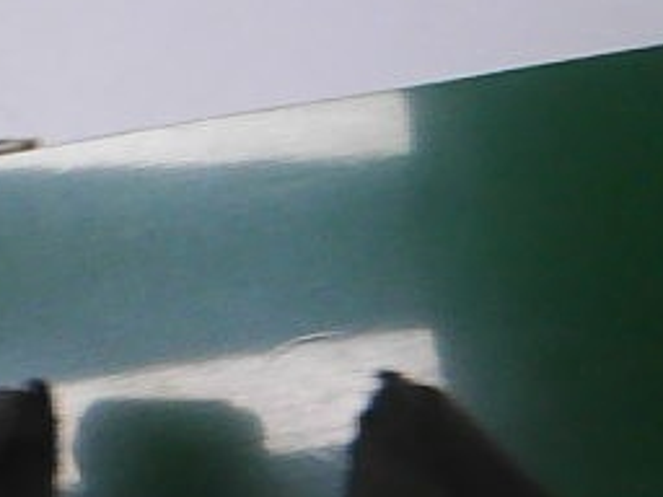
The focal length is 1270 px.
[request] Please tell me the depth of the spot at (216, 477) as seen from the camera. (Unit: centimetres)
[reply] 27.7 centimetres
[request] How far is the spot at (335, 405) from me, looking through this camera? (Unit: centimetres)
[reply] 28.1 centimetres
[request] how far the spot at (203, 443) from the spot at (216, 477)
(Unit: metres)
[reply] 0.008 metres
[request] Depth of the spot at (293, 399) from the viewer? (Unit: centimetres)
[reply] 28.1 centimetres
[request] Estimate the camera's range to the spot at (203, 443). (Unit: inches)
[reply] 10.9 inches
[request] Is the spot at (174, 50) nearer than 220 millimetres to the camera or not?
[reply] no
